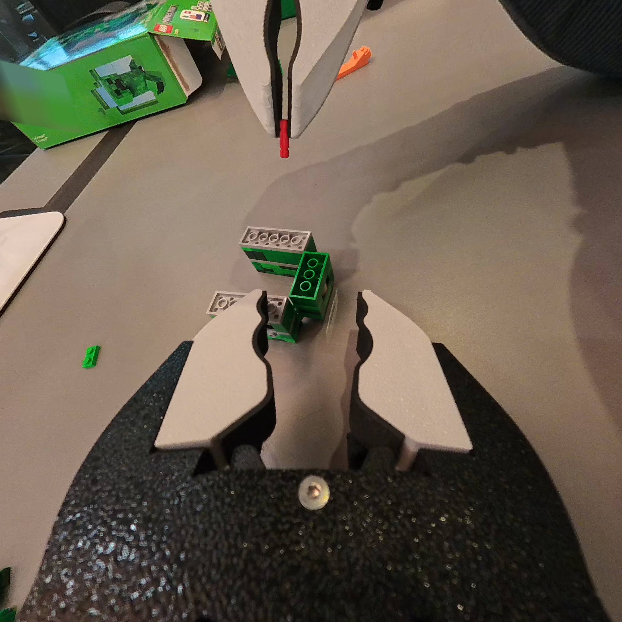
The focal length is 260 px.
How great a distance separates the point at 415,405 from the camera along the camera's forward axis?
0.231ft

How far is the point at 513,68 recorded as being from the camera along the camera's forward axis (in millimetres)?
253

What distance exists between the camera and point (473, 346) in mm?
145

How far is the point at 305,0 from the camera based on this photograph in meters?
0.093

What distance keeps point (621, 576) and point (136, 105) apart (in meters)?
0.607

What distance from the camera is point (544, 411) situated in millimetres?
124

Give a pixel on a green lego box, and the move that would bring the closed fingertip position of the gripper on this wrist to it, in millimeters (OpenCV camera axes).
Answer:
(100, 87), offset (-287, -296, 213)

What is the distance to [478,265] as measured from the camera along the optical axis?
16.6 cm

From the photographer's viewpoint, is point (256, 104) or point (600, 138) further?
point (600, 138)

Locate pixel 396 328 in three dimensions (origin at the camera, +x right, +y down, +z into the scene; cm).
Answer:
(3.2, 0.6, 10.0)

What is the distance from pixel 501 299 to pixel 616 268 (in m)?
0.063

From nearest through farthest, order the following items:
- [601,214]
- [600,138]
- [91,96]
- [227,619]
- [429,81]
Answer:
1. [227,619]
2. [601,214]
3. [600,138]
4. [429,81]
5. [91,96]

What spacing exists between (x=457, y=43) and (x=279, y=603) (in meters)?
0.467

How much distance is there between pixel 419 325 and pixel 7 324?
35.4 cm

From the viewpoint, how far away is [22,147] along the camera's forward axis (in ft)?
7.005

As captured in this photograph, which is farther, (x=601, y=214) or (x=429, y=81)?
(x=429, y=81)

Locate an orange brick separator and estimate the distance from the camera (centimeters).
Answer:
[355,62], 31.4 centimeters

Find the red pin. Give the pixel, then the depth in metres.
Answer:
[283, 139], 0.124 metres

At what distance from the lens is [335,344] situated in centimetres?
16.2

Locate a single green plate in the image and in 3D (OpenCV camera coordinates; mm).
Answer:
[91, 357], at (-165, 35, 196)

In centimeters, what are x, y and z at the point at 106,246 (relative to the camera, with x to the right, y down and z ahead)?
(-20.7, -6.5, 26.4)
